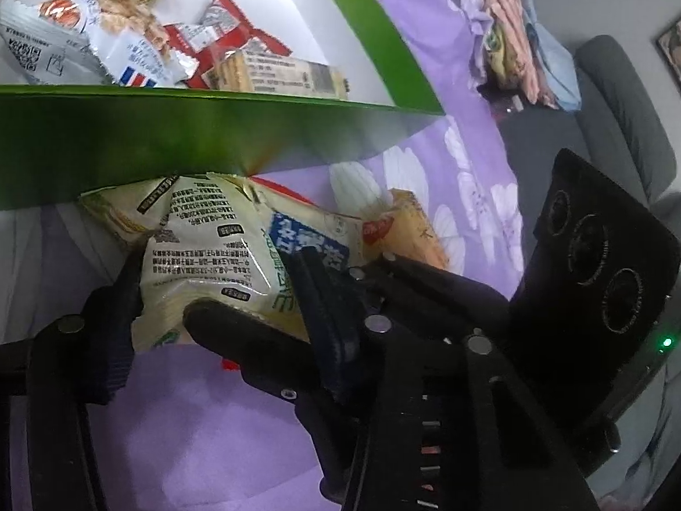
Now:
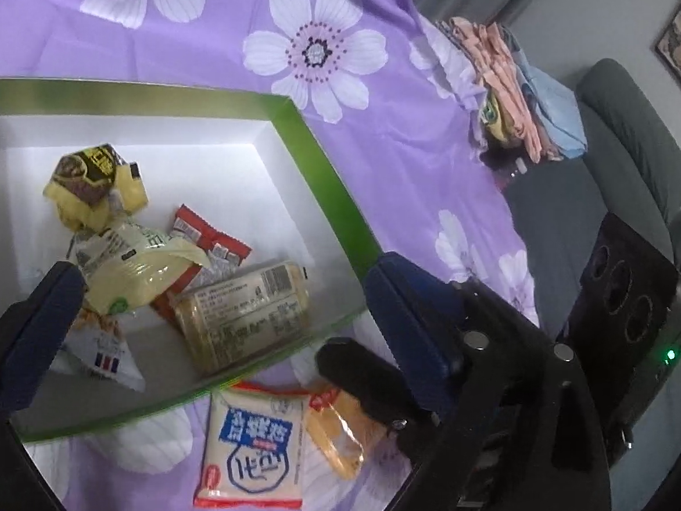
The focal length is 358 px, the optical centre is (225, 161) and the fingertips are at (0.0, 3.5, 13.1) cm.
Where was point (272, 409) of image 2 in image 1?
[325, 225]
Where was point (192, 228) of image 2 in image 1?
[229, 15]
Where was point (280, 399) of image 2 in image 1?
[333, 216]
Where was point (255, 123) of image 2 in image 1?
out of view
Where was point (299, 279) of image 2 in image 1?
[342, 88]
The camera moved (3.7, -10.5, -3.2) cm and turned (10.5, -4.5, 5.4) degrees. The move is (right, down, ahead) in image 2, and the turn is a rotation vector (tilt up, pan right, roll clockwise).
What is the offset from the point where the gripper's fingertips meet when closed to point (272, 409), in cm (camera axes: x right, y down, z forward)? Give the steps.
Match in image 1: (325, 225)
Lens distortion: too large to triangulate
Depth: about 19.4 cm
Right of the camera: about 3.1 cm
Down from the camera: about 16.3 cm
From the fingertips = (right, down, depth) - fingertips = (3.1, 16.3, 19.4) - (0.0, 3.5, 13.1) = (3.1, 12.8, 6.3) cm
Between the fingers? no
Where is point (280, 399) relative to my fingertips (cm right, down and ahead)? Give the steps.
Match in image 1: (333, 216)
Lens distortion: too large to triangulate
Depth: about 20.2 cm
Right of the camera: about 3.7 cm
Down from the camera: about 16.0 cm
From the fingertips = (right, down, depth) - fingertips = (3.7, 16.0, 20.2) - (0.0, 3.5, 13.1) = (3.7, 12.5, 7.1) cm
Between the fingers? no
